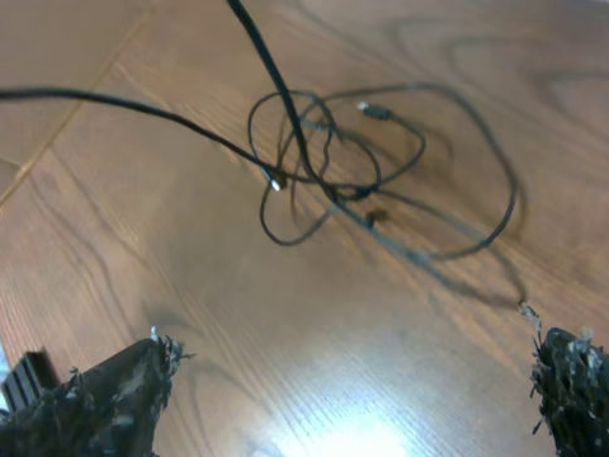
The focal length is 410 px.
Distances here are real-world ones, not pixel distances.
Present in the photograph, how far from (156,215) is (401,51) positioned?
39.4 centimetres

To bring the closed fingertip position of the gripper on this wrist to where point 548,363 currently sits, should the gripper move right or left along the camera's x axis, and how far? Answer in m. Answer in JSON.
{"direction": "right", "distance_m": 0.045}

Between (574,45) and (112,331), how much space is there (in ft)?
2.08

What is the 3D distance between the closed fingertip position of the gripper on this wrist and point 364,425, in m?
0.31

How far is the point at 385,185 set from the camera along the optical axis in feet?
1.43

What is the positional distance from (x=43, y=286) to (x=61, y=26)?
0.45 metres

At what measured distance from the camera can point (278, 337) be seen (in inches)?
17.24

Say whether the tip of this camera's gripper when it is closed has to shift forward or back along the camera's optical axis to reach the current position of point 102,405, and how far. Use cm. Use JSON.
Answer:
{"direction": "back", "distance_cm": 2.0}

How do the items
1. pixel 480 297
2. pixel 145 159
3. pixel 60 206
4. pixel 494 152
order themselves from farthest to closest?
1. pixel 60 206
2. pixel 145 159
3. pixel 494 152
4. pixel 480 297

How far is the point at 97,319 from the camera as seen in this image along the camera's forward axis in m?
0.59

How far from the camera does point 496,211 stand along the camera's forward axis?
36.8 centimetres

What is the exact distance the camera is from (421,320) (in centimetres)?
37.0

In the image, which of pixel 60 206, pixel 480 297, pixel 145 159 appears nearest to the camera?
pixel 480 297

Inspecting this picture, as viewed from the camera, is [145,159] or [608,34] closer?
[608,34]

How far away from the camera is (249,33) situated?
2.028ft

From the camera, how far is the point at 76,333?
598mm

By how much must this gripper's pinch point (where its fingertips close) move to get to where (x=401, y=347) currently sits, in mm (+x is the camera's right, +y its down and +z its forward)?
(82, 74, 277)

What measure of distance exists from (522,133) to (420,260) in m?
0.16

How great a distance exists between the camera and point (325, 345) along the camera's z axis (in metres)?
0.41

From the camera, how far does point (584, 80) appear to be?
1.202 ft

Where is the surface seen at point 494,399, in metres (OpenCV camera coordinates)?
(0.154, 0.138, 0.321)

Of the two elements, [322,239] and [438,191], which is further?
[322,239]

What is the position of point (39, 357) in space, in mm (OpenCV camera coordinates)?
(-374, 183, 615)

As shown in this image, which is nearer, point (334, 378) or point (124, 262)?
point (334, 378)

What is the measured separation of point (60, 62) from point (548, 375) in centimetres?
91.1

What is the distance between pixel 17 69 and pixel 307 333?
2.313 ft

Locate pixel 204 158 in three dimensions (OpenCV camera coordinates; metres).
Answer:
(-0.138, -0.099, 0.588)
